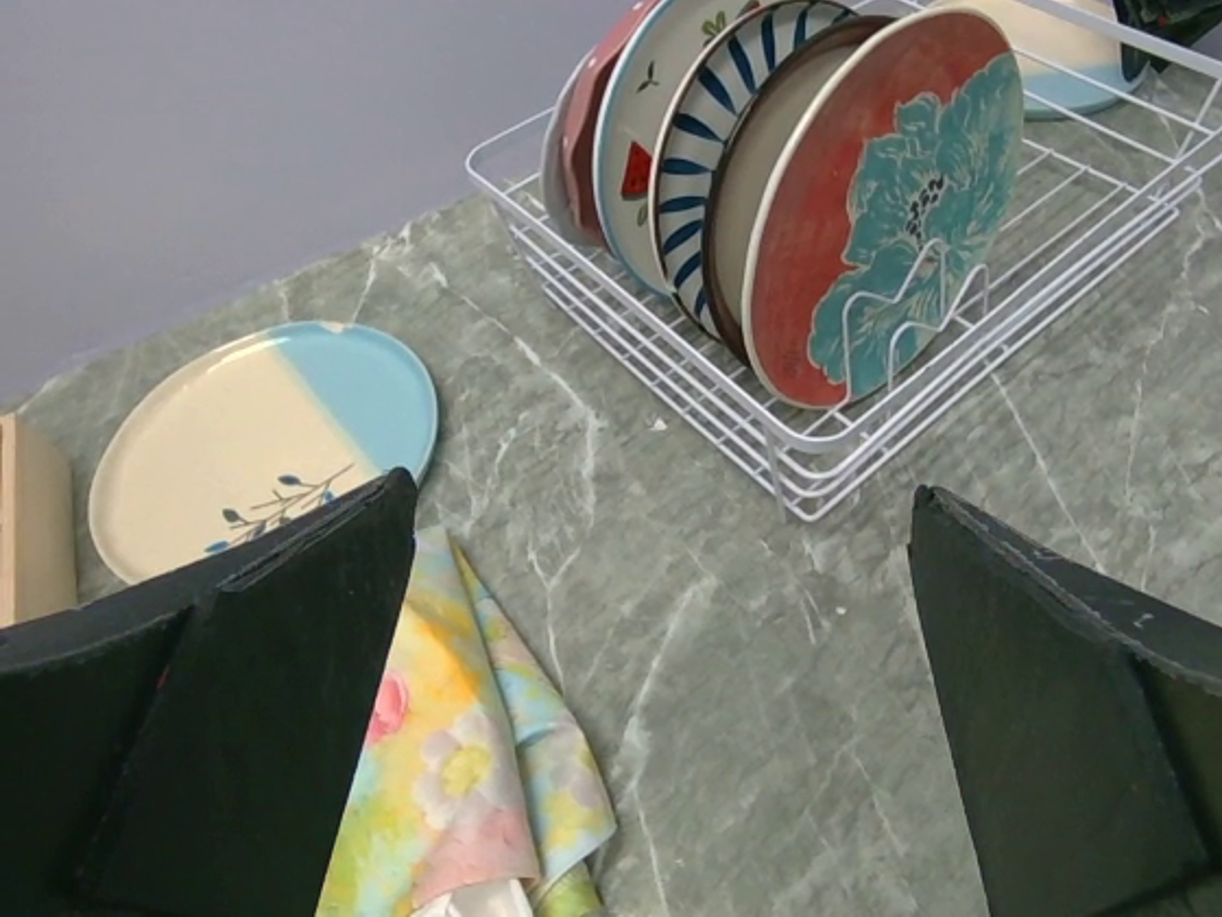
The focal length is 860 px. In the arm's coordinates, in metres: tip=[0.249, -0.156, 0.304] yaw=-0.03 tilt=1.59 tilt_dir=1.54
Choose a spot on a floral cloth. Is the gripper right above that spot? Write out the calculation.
Floral cloth: pixel (461, 765)
Where the gripper would land: (722, 874)
Offset right in the image ≈ -0.109 m
Offset up in the image ≈ 0.032 m
Image right, in the arm's axes = (cos(yaw), sin(yaw)) = (cos(-0.03), sin(-0.03)) = (1.000, -0.030)
Image up, in the arm's axes = (-sin(yaw), cos(yaw)) = (0.030, 1.000)
Move = offset right × image right + offset up × image up = -0.109 × (1.000, -0.030) + 0.032 × (0.030, 1.000) = (-0.108, 0.035) m
New position = tip + move = (0.249, -0.156) + (-0.108, 0.035) = (0.141, -0.121) m
Length of the move = √((-0.108)² + 0.035²) = 0.114 m
Lined up (within 0.02 m)? 0.114 ≥ 0.02, so no
